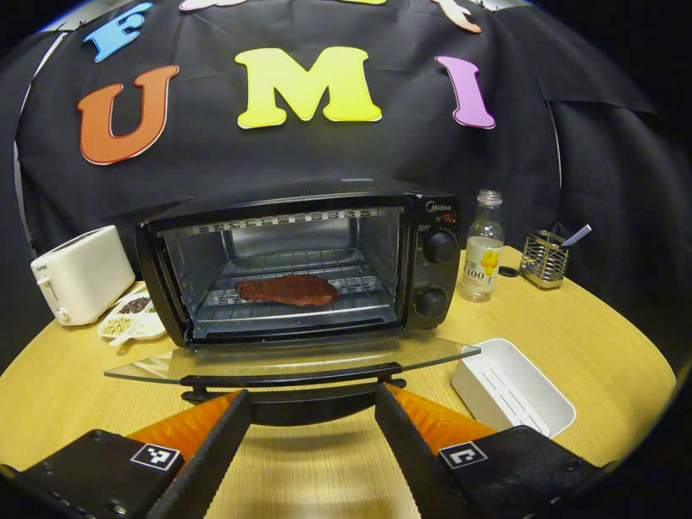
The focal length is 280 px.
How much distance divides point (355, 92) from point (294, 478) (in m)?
0.728

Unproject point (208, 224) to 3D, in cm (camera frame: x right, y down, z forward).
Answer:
(-12.0, -3.7, 21.5)

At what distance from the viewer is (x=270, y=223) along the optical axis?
0.223 m

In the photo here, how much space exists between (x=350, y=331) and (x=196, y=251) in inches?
8.47

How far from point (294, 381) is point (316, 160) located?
20.21 inches

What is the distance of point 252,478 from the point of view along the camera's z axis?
132mm

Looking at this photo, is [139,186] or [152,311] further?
[139,186]

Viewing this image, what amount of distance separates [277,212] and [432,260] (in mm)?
151

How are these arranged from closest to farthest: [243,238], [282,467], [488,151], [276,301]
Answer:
[282,467], [276,301], [243,238], [488,151]

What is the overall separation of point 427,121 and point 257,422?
0.695 metres

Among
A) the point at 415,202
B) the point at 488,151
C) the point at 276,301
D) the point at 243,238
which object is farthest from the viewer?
the point at 488,151

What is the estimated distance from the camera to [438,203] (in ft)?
0.771

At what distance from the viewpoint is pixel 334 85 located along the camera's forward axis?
1.628 ft

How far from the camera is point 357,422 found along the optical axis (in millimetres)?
197

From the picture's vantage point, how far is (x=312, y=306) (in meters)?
0.306

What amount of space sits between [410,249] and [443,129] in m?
0.509

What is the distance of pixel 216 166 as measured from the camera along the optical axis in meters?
0.491

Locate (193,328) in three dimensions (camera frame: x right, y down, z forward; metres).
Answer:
(-0.173, 0.089, 0.264)

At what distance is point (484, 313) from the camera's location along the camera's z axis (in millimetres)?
348

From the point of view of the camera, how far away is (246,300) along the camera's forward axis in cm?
31.5

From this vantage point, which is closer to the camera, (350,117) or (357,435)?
(357,435)

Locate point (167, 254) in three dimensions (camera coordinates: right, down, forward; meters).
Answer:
(-0.174, -0.009, 0.224)

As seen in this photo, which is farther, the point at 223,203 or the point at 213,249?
the point at 213,249
